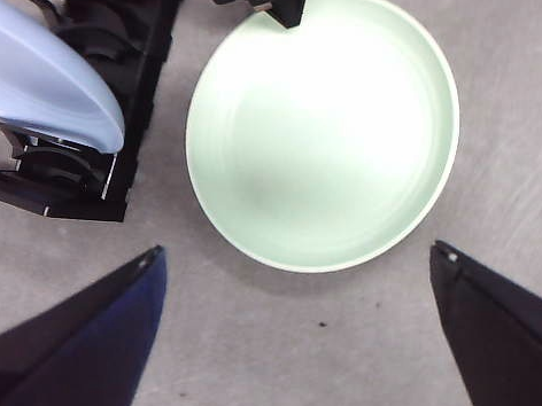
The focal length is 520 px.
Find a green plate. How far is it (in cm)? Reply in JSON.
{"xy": [322, 129], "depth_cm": 38.4}
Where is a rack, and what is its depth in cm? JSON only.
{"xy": [136, 53], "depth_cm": 43.7}
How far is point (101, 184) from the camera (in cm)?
42.5
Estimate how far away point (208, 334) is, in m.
0.40
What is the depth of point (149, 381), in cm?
40.8
